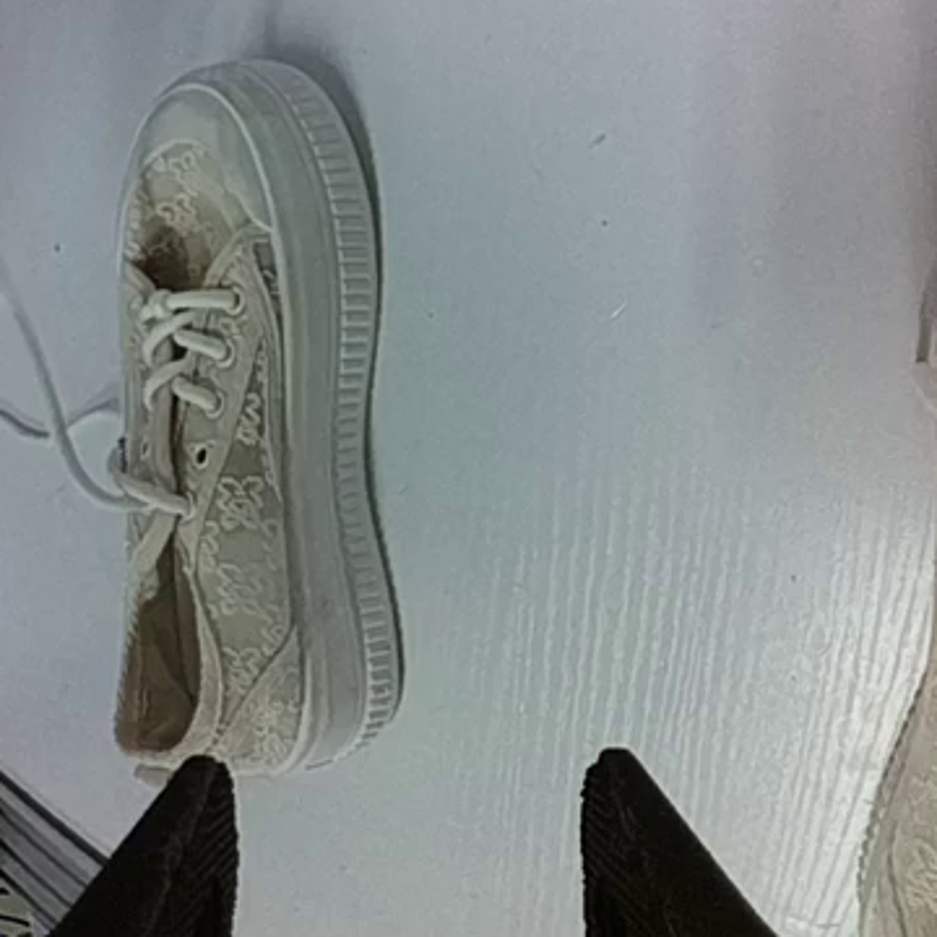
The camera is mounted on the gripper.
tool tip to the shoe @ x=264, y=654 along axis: 12.5 cm.
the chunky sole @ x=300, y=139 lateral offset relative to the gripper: Left 3.7 cm.
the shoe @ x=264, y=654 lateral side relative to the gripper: Left.
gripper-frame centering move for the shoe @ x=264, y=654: Left 4.6 cm, down 11.0 cm.
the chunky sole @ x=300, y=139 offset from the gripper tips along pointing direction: 21.8 cm.
